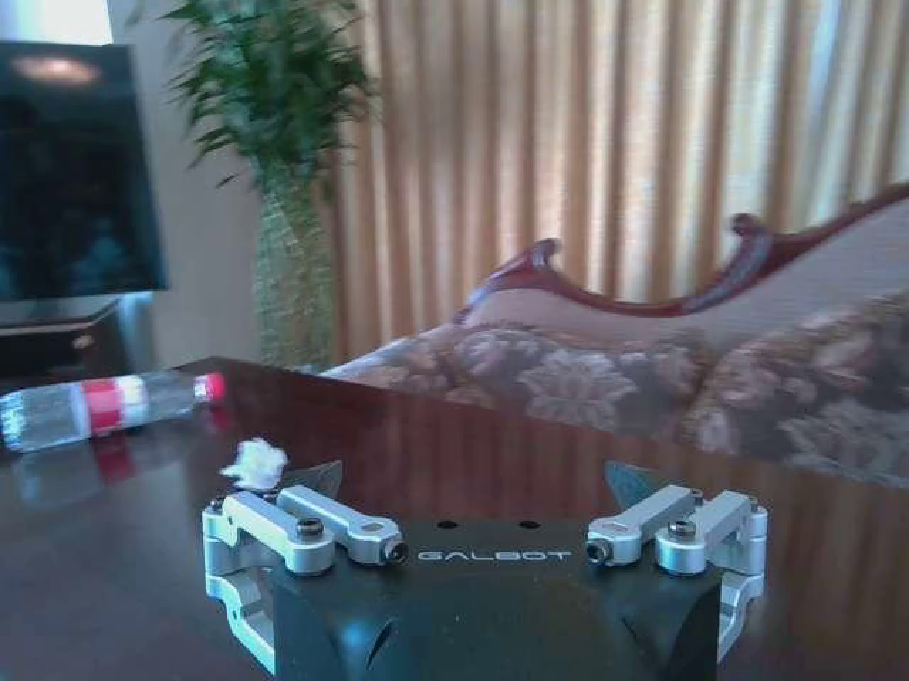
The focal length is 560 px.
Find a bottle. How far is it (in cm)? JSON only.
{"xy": [64, 412], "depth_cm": 55.6}
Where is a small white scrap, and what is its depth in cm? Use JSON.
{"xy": [257, 468], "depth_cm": 49.5}
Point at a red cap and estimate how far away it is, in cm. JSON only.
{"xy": [213, 382], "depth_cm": 67.3}
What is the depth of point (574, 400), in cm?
150.0
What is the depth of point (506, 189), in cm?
236.5
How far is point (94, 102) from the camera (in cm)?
209.9
